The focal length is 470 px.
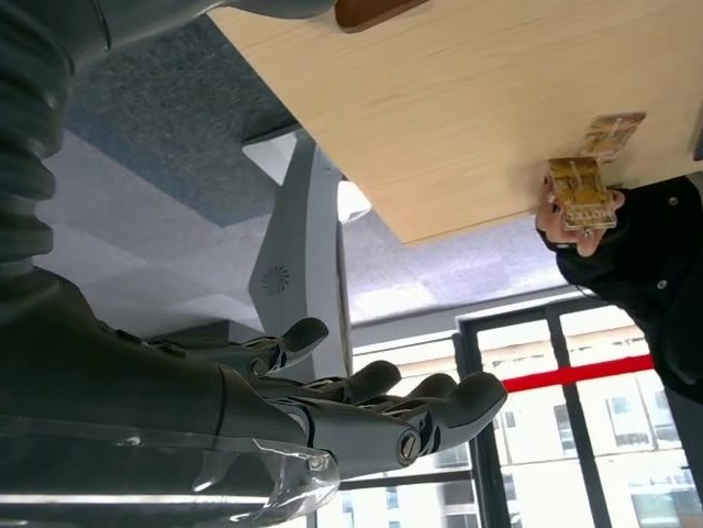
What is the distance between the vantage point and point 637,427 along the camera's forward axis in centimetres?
288.2

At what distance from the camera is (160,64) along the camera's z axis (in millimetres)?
1280

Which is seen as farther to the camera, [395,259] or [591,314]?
[591,314]

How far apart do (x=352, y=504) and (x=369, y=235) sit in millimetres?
2254

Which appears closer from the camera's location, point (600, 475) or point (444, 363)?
point (600, 475)

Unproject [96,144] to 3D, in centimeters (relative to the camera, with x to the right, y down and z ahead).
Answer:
(-81.9, -38.3, 155.3)

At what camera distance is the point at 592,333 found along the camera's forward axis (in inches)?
131.51

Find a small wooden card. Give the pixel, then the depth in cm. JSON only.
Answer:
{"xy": [580, 193], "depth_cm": 50.1}

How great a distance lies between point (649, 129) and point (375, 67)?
1.005 ft

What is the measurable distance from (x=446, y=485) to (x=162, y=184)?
8.907ft

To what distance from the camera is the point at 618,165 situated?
537 mm

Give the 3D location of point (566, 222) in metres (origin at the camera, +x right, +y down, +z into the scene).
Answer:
(0.235, -0.045, 0.506)

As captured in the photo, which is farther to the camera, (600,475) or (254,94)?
(600,475)

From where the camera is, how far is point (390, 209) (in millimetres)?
591

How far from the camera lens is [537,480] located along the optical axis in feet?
9.88

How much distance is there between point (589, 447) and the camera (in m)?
2.95

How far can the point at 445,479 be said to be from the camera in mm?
3258

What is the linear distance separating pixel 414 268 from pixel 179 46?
1777 millimetres
